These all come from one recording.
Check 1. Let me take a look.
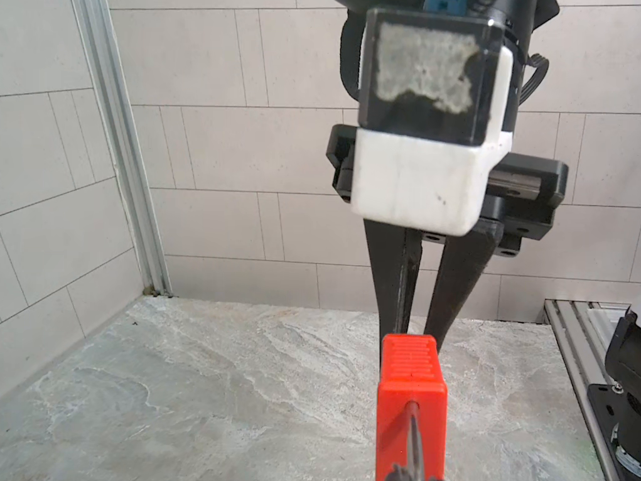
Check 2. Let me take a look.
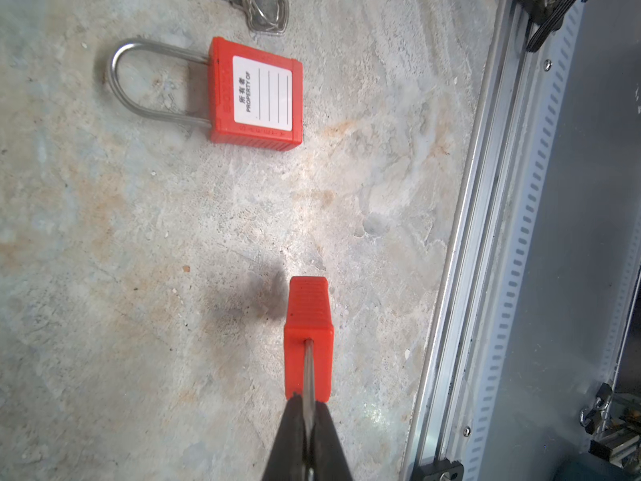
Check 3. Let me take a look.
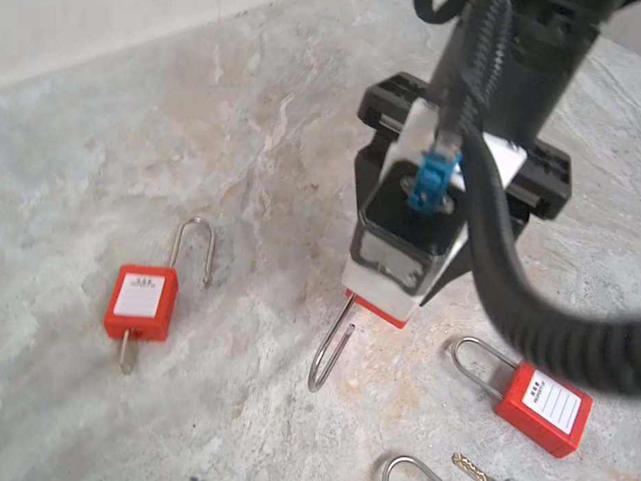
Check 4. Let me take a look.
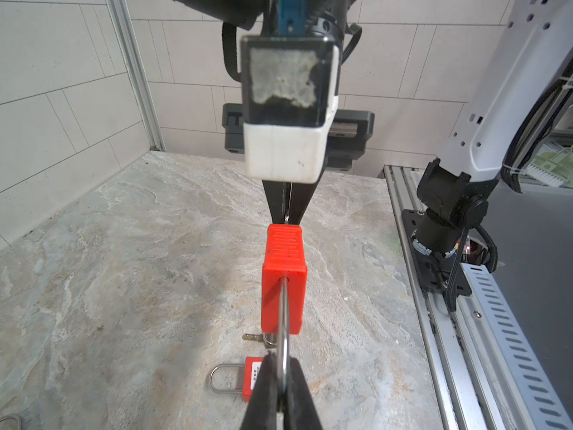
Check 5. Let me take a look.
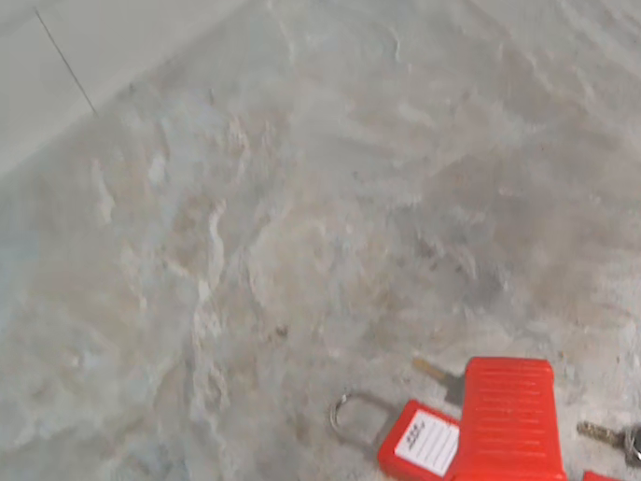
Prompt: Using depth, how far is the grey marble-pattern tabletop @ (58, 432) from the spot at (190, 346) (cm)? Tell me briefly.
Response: approx 8.6 cm

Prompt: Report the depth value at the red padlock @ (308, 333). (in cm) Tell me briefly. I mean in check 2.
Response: Close to 10.5 cm.

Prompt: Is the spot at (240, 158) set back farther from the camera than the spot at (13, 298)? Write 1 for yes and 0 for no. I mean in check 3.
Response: 1

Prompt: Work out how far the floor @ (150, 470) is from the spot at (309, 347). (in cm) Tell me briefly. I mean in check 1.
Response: Just about 23.7 cm.

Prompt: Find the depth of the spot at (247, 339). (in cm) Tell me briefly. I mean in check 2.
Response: Somewhere near 15.9 cm.

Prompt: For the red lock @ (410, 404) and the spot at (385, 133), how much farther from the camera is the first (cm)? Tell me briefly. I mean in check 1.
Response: About 2.0 cm.

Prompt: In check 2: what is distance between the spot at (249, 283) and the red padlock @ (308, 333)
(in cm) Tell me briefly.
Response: It comes to 6.5 cm.

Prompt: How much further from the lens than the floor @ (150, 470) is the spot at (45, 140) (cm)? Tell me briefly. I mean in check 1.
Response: 20.9 cm, approximately.

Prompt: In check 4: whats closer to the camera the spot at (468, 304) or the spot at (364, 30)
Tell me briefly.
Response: The spot at (468, 304) is in front.

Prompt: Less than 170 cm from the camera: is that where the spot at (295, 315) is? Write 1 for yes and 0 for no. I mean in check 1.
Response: 1

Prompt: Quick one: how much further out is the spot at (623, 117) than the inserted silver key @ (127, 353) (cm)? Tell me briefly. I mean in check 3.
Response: by 24.6 cm

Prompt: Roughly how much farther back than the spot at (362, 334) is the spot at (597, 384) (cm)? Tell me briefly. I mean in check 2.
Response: 28.4 cm.

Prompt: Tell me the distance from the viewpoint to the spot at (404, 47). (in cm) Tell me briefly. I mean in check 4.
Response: 57.7 cm or so.

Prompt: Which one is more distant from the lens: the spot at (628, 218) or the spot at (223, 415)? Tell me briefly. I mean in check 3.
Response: Probably the spot at (628, 218).

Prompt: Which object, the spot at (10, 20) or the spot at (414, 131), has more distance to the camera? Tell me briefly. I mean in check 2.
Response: The more distant is the spot at (414, 131).

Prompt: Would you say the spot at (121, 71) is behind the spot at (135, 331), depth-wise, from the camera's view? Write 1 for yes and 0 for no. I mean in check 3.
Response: 1

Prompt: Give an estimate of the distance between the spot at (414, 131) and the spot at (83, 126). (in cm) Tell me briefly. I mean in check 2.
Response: Around 20.8 cm.

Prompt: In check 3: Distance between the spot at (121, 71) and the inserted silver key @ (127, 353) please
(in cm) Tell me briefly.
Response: Straight line: 32.3 cm.

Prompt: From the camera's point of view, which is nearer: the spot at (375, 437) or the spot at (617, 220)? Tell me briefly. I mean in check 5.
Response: It looks like the spot at (375, 437) is nearer.

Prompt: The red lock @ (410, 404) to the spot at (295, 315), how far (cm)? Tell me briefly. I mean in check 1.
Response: It's about 60.8 cm.

